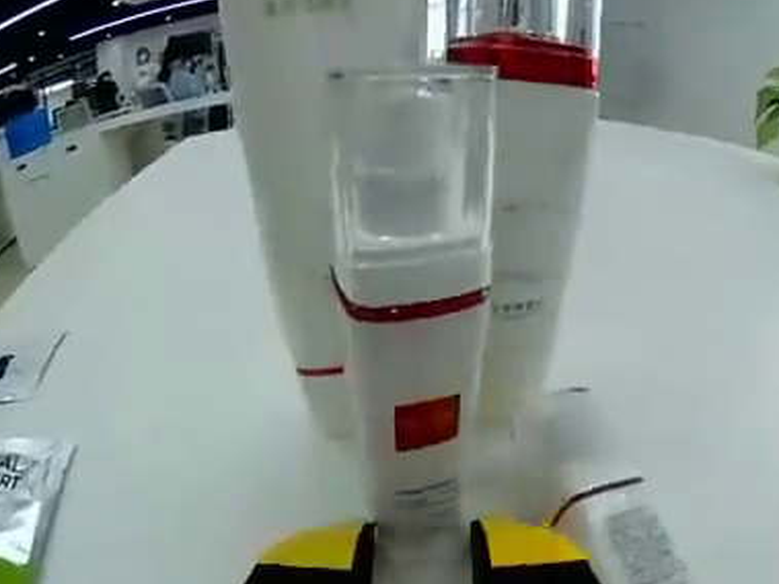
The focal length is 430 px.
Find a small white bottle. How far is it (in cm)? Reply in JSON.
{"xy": [410, 130], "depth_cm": 6.1}
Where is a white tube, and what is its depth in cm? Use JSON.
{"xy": [309, 9], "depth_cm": 7.9}
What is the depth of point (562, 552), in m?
0.084
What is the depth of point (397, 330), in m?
0.077
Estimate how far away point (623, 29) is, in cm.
230.6
